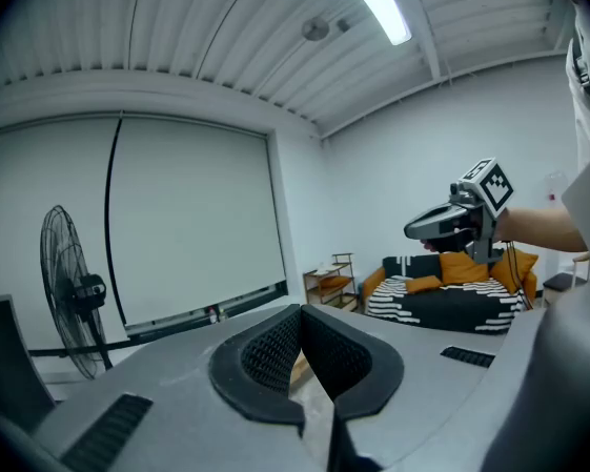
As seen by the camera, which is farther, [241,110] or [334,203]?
[334,203]

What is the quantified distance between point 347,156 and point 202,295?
8.466 ft

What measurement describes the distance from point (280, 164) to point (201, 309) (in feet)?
5.943

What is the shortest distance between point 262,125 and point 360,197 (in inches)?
64.26

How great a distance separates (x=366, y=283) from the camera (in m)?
1.617

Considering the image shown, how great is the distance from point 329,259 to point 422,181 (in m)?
1.577

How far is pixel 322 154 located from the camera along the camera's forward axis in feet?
7.824

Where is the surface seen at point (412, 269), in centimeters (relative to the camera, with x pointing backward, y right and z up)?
(-167.7, 143.8, -42.9)

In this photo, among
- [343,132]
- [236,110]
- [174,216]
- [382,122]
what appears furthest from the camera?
[343,132]

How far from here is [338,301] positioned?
2.188 meters

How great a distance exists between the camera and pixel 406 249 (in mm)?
1780

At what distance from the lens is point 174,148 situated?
3.916ft

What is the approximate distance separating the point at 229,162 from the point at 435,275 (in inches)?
105.50

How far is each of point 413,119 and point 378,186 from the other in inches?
40.15

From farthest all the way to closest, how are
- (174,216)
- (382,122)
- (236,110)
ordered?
(382,122) → (236,110) → (174,216)

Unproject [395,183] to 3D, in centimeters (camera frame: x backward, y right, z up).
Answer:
(-176.5, 129.1, 66.0)

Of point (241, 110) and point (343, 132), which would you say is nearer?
point (241, 110)

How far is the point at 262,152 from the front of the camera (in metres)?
1.894

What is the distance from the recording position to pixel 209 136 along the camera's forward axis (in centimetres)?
143.7

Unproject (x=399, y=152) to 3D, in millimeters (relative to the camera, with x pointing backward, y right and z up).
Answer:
(-1662, 1335, 1049)

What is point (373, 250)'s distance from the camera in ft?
6.882

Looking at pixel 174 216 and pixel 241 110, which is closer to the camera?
pixel 174 216

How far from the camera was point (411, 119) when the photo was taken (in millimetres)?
1438
